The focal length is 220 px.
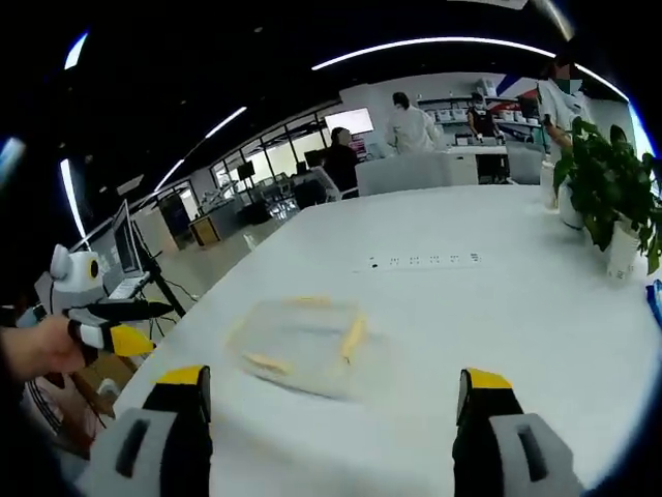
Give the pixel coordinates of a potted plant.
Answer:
[610,197]

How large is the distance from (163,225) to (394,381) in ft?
22.432

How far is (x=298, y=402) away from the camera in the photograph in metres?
0.234

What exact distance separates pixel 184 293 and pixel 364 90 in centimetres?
520.4

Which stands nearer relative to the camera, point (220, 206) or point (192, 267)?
point (192, 267)

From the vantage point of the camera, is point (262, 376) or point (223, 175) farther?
point (223, 175)

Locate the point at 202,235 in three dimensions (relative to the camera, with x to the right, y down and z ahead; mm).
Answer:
(-3045, -700, 4409)

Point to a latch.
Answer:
[353, 335]

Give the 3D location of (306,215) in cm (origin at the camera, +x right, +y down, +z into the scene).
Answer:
(-12.0, -23.0, 98.6)

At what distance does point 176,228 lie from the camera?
16.459 ft

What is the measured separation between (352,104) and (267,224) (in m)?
3.299

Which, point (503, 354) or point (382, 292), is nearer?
point (503, 354)

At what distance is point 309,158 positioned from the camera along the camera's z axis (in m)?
4.095

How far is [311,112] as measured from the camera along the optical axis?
4.536m

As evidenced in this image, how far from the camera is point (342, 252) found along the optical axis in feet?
1.811

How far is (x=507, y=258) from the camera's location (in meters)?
0.328

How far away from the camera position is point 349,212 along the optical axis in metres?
0.838

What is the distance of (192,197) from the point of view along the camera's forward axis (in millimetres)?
5269

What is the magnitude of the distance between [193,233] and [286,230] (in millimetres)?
4848
